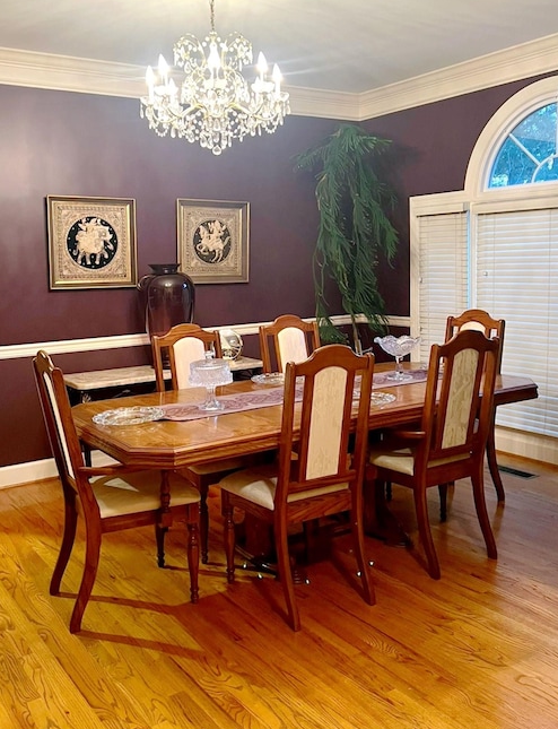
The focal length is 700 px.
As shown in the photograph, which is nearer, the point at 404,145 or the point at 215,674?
the point at 215,674

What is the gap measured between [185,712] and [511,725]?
39.2 inches

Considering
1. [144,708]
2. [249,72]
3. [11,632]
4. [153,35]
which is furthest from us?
[249,72]

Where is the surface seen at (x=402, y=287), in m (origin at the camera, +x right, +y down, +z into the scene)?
(1.00, -0.63, 5.66)

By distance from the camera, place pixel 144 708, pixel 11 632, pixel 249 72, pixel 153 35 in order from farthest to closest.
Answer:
1. pixel 249 72
2. pixel 153 35
3. pixel 11 632
4. pixel 144 708

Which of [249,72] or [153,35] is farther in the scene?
[249,72]

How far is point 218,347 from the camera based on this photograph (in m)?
4.01

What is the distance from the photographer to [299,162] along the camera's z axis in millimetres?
5382

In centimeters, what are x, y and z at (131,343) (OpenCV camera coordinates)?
(-103, -15, 489)

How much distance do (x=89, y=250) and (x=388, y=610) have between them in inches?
119

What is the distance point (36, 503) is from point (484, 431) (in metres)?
2.63

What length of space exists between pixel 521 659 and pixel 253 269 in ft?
11.8

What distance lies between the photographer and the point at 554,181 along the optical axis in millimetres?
4428

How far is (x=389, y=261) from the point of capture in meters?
5.71

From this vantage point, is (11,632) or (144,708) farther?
(11,632)

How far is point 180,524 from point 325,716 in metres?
1.77

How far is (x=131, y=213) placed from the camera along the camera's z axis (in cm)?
478

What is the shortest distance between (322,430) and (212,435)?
425 millimetres

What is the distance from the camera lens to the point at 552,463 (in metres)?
4.68

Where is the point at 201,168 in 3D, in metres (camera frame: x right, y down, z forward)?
(-0.57, -1.44, 5.08)

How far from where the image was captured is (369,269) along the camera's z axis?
17.8 ft

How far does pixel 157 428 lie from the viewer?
2.83 metres

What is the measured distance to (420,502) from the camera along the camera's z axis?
123 inches
